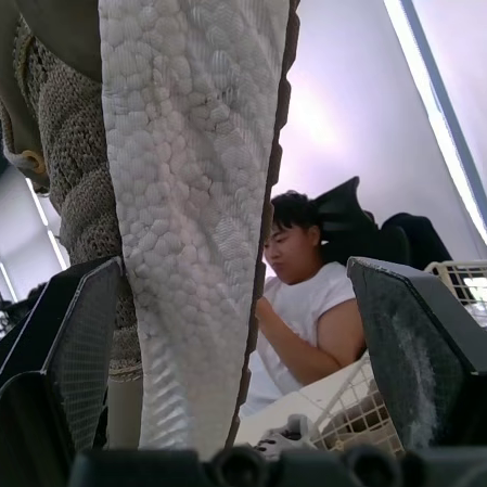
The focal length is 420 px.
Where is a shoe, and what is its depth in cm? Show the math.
Position in the image: (299, 427)
Opposite edges: (257, 443), (312, 430)
Size in the image = √((312 − 257)² + (443 − 430)²) = 57 px
Physical size ≈ 7.0 cm
Distance from the camera = focal length × physical size ÷ size in the image = 420 × 7.0 ÷ 57 = 51.6 cm
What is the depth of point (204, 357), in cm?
11.3
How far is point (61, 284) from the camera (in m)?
0.079
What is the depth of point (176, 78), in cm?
9.3
